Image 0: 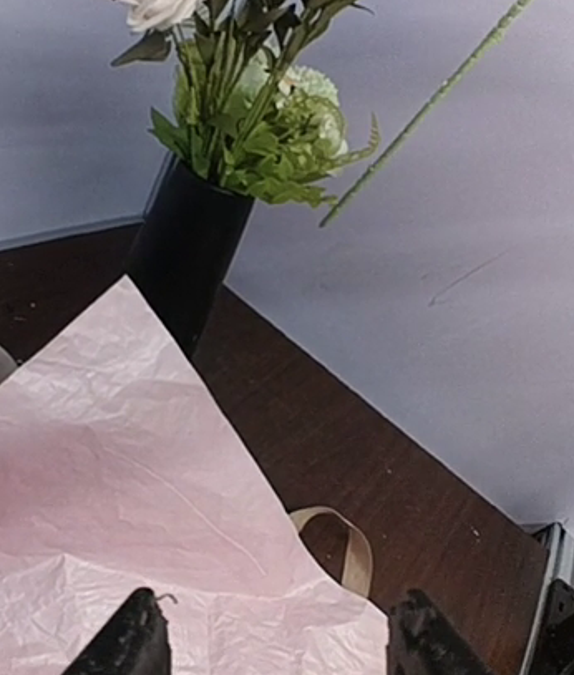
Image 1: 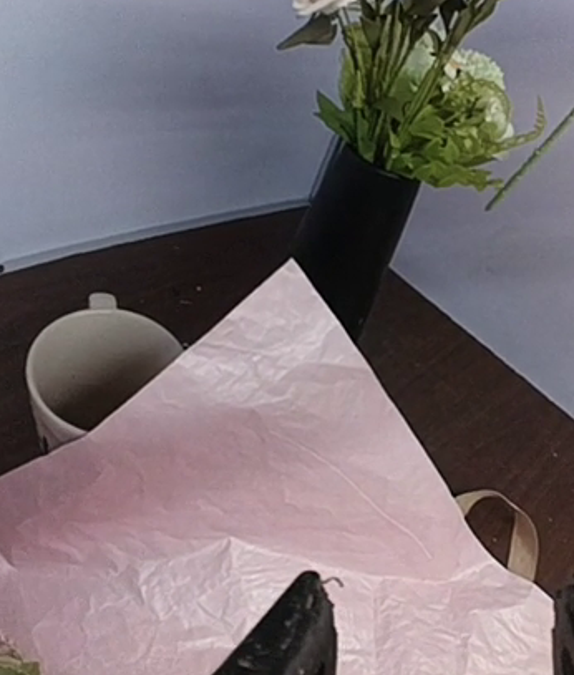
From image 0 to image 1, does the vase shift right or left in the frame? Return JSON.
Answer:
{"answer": "right"}
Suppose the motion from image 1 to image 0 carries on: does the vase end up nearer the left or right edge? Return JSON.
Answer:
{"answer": "left"}
